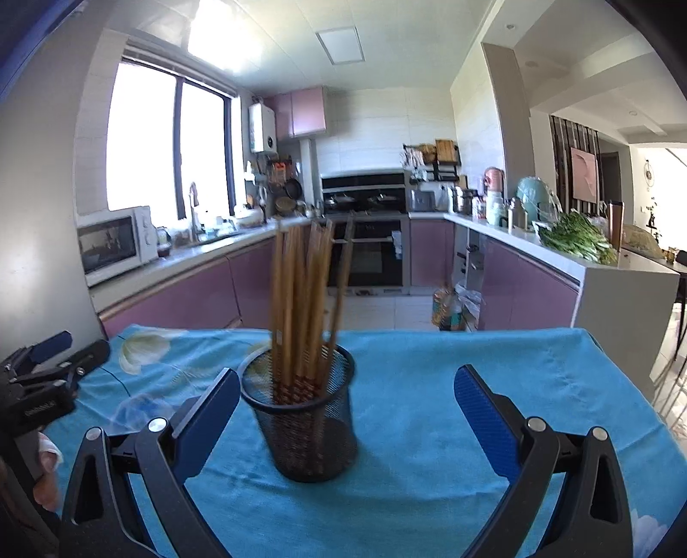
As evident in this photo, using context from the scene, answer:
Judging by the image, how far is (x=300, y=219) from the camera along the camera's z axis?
7.747 feet

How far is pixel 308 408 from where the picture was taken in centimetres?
14.7

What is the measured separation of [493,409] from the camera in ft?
0.247

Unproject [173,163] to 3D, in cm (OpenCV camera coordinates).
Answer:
(-123.0, -95.9, 141.3)

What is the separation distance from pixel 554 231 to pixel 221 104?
2.782 metres

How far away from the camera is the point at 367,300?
249.4 centimetres

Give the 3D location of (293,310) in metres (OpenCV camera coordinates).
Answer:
(-0.043, 0.011, 0.216)

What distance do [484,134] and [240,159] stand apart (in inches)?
84.68

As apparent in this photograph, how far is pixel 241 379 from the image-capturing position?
172mm

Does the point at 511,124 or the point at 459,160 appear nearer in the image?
the point at 511,124

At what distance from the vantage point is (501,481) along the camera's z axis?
0.149m

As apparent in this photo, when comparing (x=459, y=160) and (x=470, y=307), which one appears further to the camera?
(x=459, y=160)

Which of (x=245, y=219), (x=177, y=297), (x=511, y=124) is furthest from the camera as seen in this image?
(x=245, y=219)

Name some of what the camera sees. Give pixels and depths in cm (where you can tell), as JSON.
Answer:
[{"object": "black wire-mesh holder", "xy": [303, 423]}, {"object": "blue floral tablecloth", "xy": [430, 429], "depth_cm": 22.2}]

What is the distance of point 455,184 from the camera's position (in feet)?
8.202

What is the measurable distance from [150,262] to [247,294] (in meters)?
0.559

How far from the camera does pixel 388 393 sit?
0.915 ft
